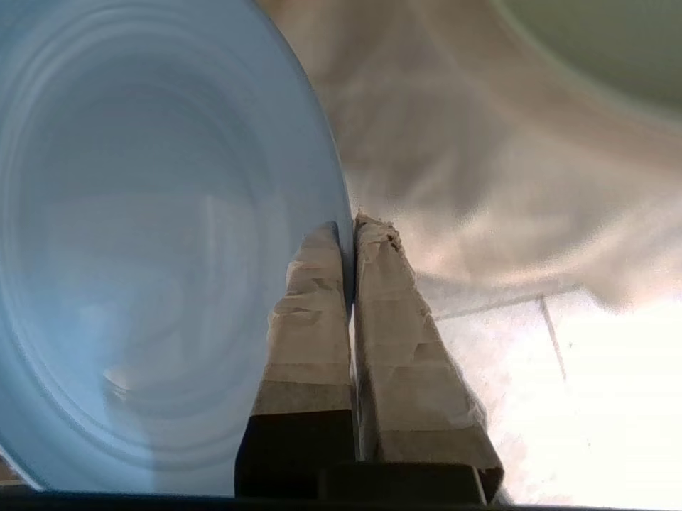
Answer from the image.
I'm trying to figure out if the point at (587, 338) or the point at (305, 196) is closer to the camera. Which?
the point at (305, 196)

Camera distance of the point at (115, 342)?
19.0 cm

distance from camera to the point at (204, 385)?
17.8 cm

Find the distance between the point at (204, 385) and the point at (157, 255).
5.6 cm

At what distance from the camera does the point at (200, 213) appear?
17.1 cm

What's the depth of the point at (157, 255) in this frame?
18.0 cm

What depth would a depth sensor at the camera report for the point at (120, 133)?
17.2 cm

